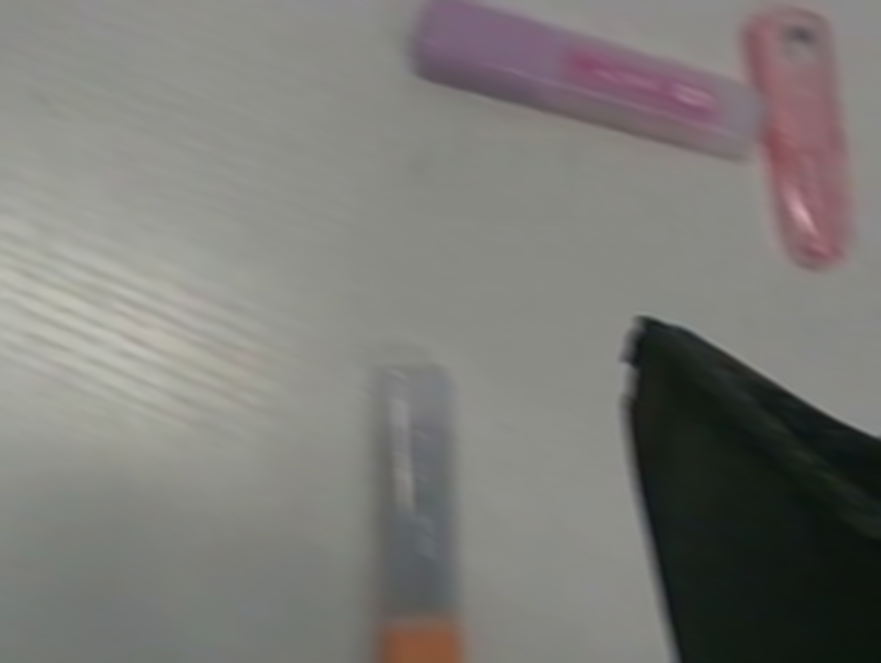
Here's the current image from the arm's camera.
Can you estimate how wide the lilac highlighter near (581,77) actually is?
Approx. 2.5 cm.
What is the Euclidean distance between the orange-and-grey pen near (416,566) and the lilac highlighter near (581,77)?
Approx. 15.8 cm.
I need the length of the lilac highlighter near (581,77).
Approx. 11.8 cm.
